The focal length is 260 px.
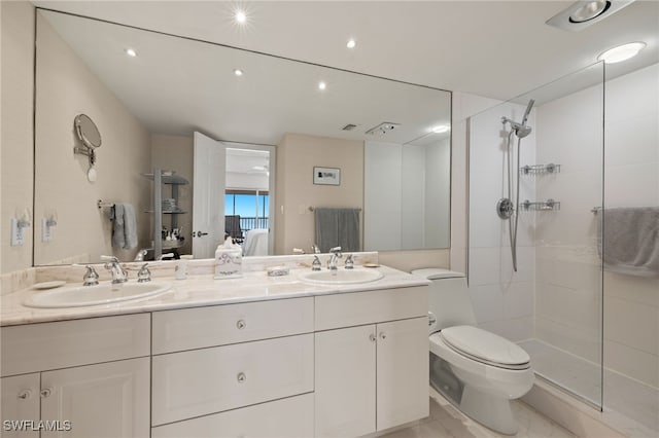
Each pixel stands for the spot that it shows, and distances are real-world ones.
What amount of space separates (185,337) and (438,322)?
1536mm

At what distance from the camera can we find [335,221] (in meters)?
1.85

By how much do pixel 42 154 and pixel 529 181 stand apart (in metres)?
3.24

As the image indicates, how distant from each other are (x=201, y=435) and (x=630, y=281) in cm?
278

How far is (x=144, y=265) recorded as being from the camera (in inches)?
54.3

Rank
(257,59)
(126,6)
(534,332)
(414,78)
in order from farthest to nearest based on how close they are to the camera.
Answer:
(534,332)
(414,78)
(257,59)
(126,6)

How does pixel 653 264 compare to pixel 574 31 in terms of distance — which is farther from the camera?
pixel 653 264

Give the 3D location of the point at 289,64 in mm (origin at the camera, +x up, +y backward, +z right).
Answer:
(982, -1657, -251)

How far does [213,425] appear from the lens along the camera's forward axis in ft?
3.50

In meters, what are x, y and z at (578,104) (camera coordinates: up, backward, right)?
(0.89, -2.03, 1.93)

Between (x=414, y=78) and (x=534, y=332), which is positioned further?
(x=534, y=332)

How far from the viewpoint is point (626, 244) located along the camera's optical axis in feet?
5.82

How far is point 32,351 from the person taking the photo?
2.91 ft

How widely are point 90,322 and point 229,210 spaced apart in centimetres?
85

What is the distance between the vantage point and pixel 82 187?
4.48 feet

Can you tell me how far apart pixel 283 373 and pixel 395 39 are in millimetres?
1819

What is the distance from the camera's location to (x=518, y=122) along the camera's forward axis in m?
2.22

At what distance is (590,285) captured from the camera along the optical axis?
1923 millimetres

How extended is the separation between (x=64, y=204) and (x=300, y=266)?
128 centimetres

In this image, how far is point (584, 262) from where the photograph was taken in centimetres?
196

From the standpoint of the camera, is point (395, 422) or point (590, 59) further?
point (590, 59)

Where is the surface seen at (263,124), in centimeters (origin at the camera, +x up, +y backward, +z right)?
(61, -170, -43)

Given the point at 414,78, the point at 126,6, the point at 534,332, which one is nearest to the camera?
the point at 126,6
